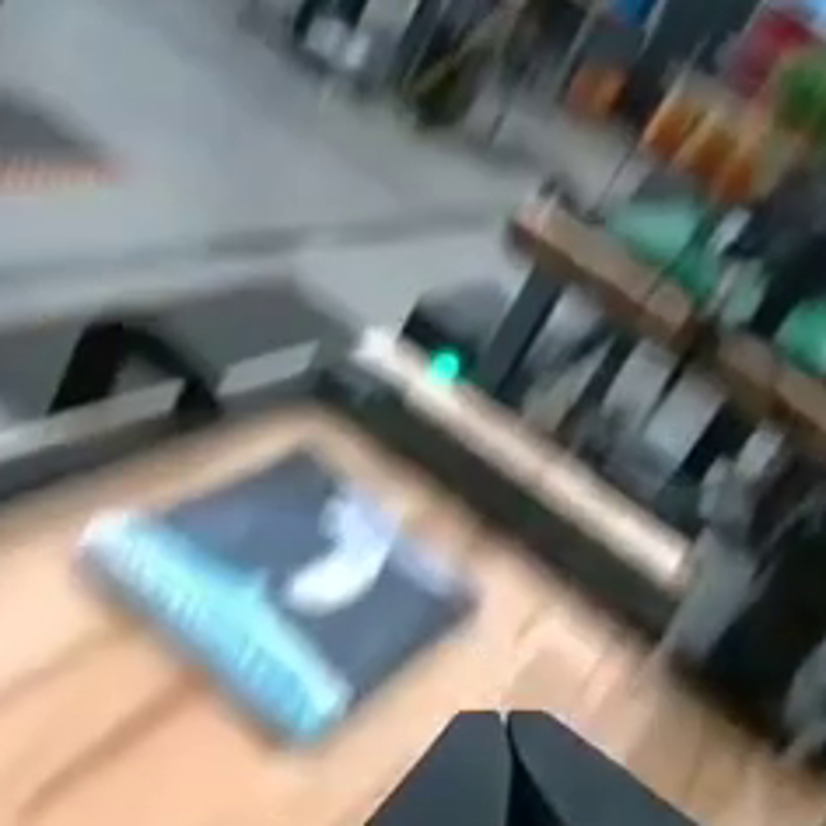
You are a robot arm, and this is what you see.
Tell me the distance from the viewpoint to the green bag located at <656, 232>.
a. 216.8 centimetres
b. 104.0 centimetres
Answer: a
